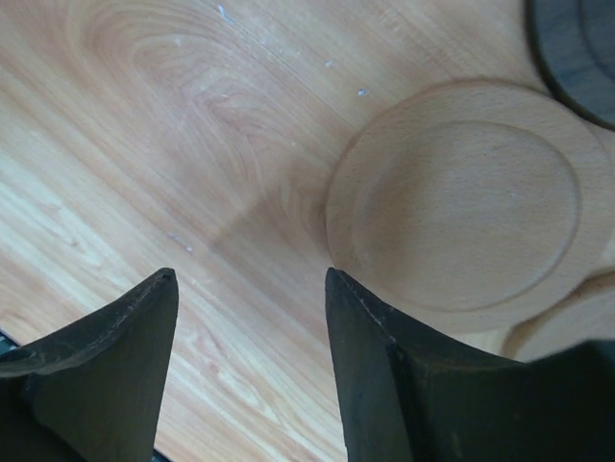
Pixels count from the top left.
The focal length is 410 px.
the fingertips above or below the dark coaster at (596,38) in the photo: below
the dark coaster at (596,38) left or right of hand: right
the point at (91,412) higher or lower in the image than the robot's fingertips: lower
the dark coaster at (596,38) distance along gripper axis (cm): 3.0
